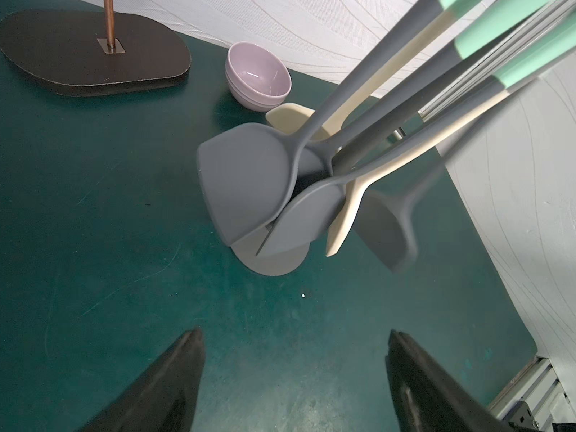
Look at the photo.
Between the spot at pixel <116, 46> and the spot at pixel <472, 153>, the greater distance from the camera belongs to the spot at pixel <472, 153>.
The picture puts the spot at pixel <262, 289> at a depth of 33.0 centimeters.
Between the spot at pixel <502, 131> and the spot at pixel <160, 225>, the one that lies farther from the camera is the spot at pixel <502, 131>.
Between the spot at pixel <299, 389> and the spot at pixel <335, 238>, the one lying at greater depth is the spot at pixel <299, 389>.
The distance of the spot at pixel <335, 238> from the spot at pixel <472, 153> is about 77.7 centimeters.
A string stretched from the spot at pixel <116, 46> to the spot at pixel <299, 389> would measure 49.4 centimeters.
